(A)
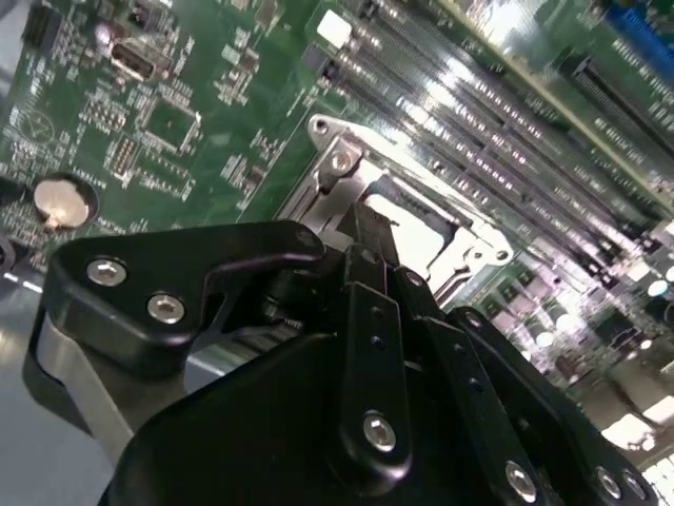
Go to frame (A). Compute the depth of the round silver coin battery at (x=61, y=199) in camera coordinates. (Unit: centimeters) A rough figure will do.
roughly 16 centimetres
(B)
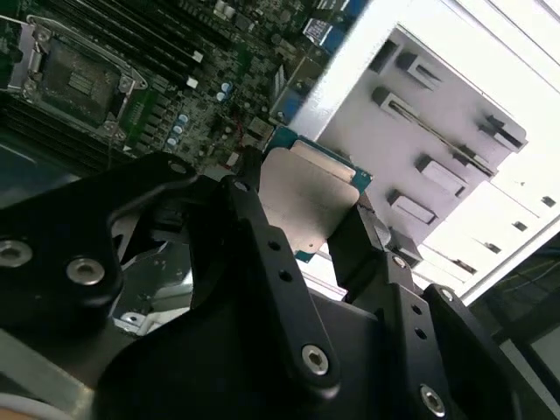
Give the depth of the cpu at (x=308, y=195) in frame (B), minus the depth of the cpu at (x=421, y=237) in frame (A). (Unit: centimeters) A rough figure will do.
-3 centimetres
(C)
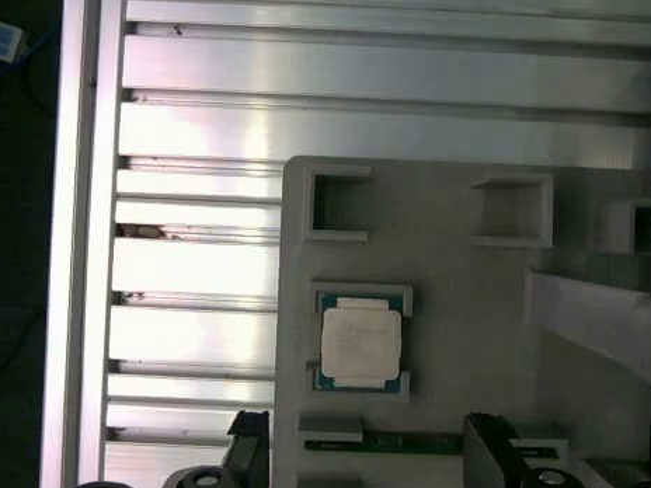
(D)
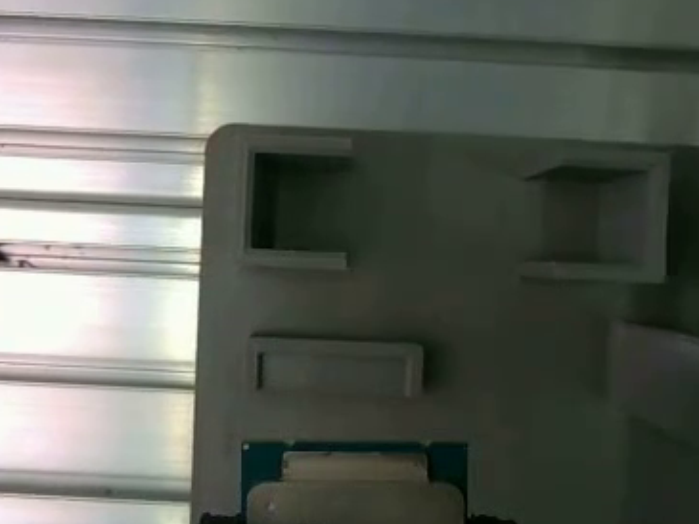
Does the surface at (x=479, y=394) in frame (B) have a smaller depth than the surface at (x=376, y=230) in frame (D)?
yes
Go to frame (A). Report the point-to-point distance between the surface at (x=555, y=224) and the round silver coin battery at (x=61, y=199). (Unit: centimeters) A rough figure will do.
roughly 20 centimetres
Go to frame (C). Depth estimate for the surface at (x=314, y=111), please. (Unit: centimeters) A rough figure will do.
roughly 32 centimetres
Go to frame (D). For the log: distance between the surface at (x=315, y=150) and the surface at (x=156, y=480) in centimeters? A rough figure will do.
roughly 13 centimetres
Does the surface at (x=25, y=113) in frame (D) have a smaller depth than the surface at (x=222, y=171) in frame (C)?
yes
